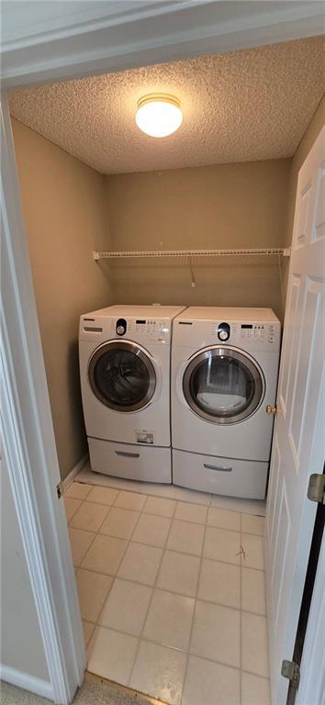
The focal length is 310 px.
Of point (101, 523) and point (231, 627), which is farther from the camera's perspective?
point (101, 523)

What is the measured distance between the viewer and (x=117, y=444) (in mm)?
2129

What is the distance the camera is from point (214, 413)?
1887 millimetres

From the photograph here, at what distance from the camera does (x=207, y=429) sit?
1904mm

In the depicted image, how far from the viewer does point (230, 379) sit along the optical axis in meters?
1.88

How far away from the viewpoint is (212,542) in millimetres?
1737

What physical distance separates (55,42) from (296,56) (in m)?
1.05

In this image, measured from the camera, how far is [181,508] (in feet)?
6.50

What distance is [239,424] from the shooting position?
6.04 feet

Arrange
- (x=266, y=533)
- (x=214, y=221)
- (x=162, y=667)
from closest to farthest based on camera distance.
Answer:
1. (x=162, y=667)
2. (x=266, y=533)
3. (x=214, y=221)

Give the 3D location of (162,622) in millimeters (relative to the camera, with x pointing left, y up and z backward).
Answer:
(-2, -1177, -1351)

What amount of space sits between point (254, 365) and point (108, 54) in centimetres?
145

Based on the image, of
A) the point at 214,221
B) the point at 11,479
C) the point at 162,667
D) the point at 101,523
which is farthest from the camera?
the point at 214,221

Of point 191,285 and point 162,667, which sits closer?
point 162,667

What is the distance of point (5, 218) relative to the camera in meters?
0.71

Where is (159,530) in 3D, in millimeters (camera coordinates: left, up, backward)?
(19, -1041, -1817)

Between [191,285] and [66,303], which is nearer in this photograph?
[66,303]

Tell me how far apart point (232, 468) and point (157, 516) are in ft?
1.81

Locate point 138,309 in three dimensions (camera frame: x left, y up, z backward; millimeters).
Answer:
(171, 300, -2180)

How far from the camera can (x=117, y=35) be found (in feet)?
1.81

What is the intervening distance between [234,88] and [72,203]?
1199 millimetres

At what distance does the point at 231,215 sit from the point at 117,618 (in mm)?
2535

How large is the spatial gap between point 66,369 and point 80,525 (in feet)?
3.19
